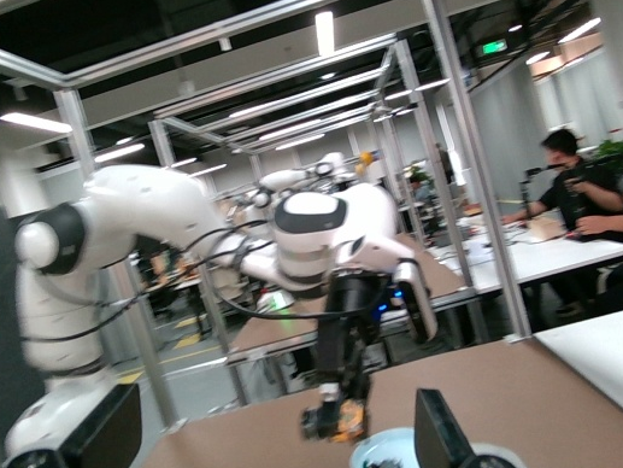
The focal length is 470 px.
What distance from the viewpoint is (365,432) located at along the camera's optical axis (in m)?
0.557

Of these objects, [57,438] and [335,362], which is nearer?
[335,362]

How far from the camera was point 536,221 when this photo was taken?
269.3cm

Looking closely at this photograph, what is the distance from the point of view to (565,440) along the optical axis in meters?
0.905

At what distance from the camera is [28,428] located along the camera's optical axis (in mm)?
729

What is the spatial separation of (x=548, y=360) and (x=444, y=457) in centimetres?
129.5

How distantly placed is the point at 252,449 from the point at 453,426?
4.086 ft

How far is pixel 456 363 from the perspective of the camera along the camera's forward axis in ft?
4.516

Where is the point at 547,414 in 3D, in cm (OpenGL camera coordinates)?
(51.0, -38.9, -100.3)

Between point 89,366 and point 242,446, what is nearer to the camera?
point 89,366

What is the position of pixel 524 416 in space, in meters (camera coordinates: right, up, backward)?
(0.467, -0.400, -1.018)

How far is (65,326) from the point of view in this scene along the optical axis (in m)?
0.788

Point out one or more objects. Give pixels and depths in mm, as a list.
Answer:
- orange switch (345, 421): 544 mm
- blue plate (388, 458): 983 mm

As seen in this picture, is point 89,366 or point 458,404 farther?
point 458,404

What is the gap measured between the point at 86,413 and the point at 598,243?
2297mm

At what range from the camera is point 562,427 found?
37.21 inches

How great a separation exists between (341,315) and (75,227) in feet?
1.435

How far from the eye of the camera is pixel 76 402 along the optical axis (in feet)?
2.592
